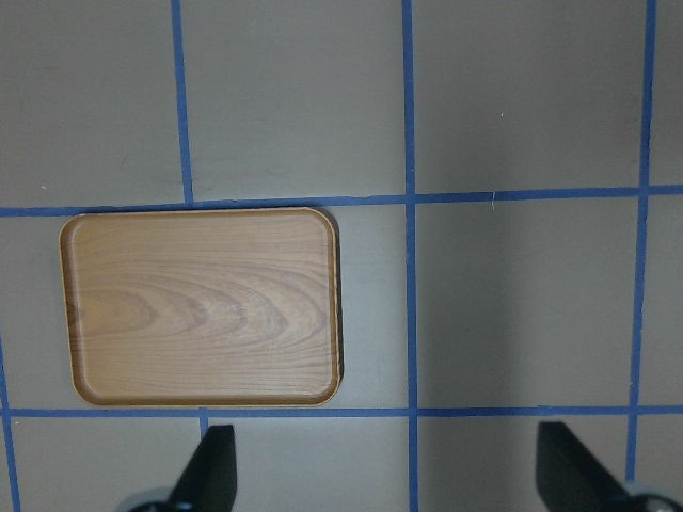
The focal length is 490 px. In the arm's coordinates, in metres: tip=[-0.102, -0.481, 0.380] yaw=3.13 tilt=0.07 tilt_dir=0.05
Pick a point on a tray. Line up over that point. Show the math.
Tray: at (197, 308)
Where the gripper would land: (379, 271)
Gap right in the picture ≈ -0.205 m
Gap up in the picture ≈ -0.041 m
Picture right, in the arm's axes = (cos(yaw), sin(yaw)) = (cos(3.13), sin(3.13)) = (-1.000, 0.012)
Picture up, in the arm's axes = (-sin(yaw), cos(yaw)) = (-0.012, -1.000)
Move = gap right × picture right + gap up × picture up = -0.205 × (-1.000, 0.012) + (-0.041) × (-0.012, -1.000) = (0.205, 0.039) m
New position = tip + move = (-0.102, -0.481) + (0.205, 0.039) = (0.103, -0.442) m
Distance to move = √(0.205² + 0.039²) = 0.209 m
Lined up before the move (within 0.02 m)? 0.209 ≥ 0.02, so no
